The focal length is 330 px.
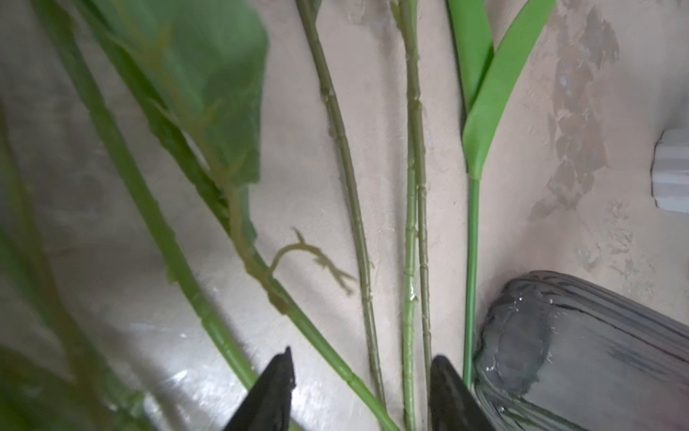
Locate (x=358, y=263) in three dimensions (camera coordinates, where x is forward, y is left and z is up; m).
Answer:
(0.153, -0.007, -0.020)

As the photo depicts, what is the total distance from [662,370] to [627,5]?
0.277 meters

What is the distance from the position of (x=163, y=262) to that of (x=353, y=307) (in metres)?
0.080

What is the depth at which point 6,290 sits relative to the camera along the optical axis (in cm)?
9.7

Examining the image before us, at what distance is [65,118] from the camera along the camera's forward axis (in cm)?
9.7

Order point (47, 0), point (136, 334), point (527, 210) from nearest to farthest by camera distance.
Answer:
point (47, 0)
point (136, 334)
point (527, 210)

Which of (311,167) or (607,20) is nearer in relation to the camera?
(311,167)

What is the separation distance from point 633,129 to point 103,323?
40.0cm

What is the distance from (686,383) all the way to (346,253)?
149mm

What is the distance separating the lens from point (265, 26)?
0.118 m

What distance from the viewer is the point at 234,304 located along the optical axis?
0.421 feet

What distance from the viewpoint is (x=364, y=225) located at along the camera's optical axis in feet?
0.498

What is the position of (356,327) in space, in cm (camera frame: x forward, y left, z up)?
(15.8, -0.6, -4.9)

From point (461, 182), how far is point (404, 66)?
6.8cm

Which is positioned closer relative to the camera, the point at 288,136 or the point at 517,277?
the point at 288,136

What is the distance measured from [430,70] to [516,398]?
169mm

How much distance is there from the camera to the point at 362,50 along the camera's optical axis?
139 millimetres

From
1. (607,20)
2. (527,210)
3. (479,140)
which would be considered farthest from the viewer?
(607,20)

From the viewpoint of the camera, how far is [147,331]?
0.116 meters

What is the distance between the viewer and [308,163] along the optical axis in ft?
0.441

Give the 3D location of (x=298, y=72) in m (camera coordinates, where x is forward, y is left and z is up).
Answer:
(0.127, 0.018, 0.053)

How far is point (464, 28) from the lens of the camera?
0.153m

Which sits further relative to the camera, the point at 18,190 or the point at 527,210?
the point at 527,210
